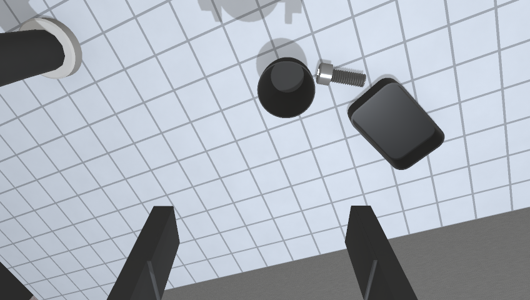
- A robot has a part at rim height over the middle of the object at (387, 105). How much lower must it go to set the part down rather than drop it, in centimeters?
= 3.0
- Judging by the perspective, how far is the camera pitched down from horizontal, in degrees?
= 64
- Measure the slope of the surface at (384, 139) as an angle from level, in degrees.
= 0
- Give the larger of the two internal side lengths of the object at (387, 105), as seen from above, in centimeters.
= 12.9
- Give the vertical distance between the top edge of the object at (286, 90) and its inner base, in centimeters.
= 8.6
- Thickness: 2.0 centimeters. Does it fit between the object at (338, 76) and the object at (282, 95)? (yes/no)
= no
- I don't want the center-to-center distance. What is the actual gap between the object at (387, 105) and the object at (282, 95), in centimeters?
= 7.8
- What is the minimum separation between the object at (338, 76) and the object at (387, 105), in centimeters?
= 1.6
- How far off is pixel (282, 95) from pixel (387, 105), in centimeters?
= 16.6
